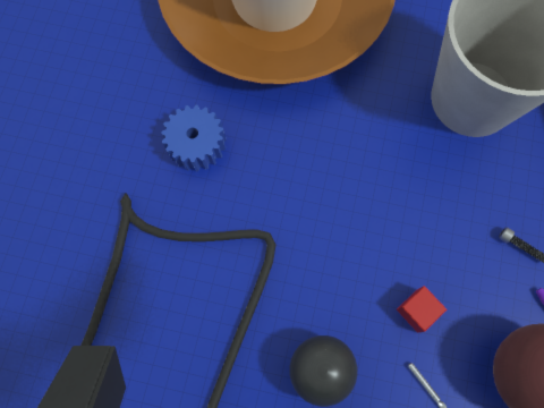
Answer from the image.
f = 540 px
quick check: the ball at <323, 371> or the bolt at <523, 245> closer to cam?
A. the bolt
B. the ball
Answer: B
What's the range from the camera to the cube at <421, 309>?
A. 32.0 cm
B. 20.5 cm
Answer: A
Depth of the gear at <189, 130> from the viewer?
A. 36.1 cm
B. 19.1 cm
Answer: A
